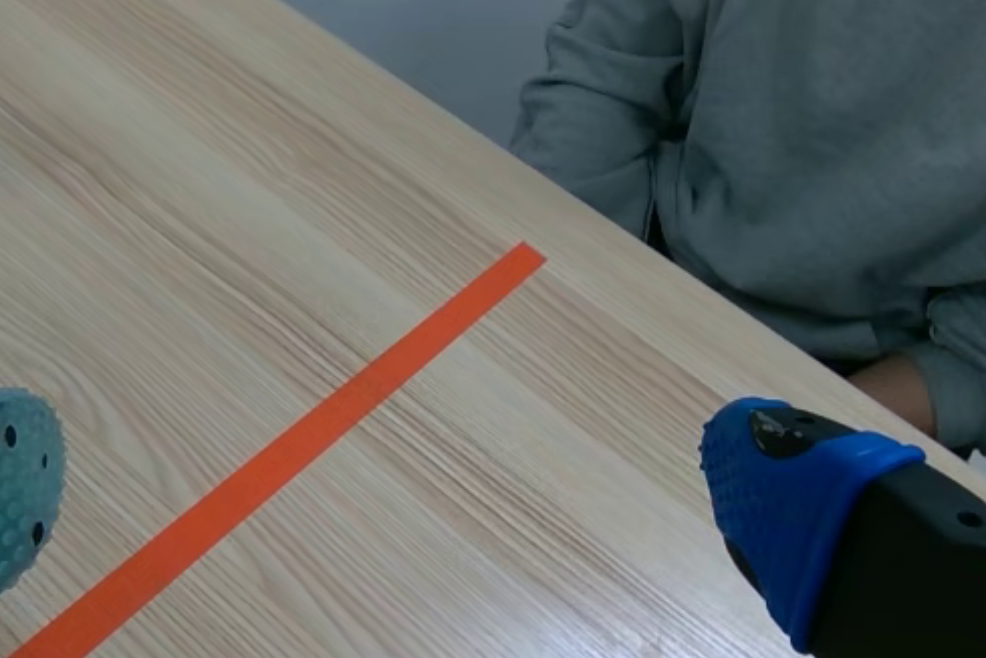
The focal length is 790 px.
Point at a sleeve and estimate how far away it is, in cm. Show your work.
Position in the image: (597, 110)
Endpoints: (546, 55), (671, 87)
Apparent span = sqrt((671 - 546)^2 + (87 - 55)^2) = 129 px
Actual span ≈ 11.3 cm
Distance = focal length * actual span / apparent span = 790 * 11.3 / 129 = 69.2 cm
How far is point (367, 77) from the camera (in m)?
0.540
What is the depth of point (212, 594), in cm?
32.3
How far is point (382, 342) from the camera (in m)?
0.416
